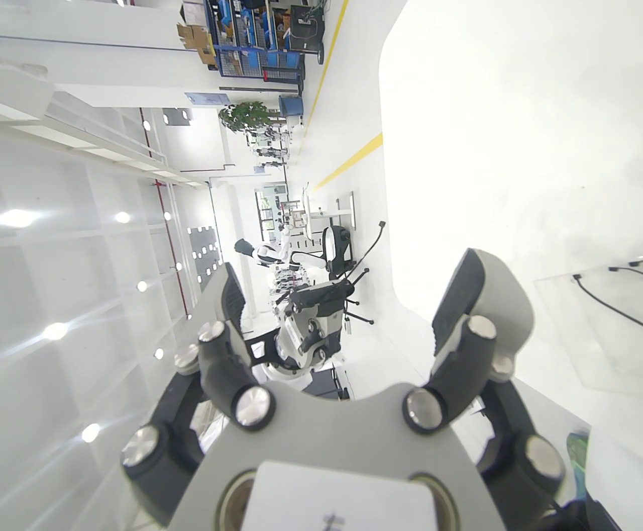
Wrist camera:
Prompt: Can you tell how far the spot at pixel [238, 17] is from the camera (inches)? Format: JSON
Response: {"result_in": 150}

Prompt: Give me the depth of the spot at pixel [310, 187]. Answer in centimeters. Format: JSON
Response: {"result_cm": 485}

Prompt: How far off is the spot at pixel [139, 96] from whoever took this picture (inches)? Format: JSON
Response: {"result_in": 166}

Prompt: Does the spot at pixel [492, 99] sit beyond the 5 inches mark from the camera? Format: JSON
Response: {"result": true}

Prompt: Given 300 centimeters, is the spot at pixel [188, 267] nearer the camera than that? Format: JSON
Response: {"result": false}

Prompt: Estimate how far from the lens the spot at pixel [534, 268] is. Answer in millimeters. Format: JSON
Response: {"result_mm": 245}

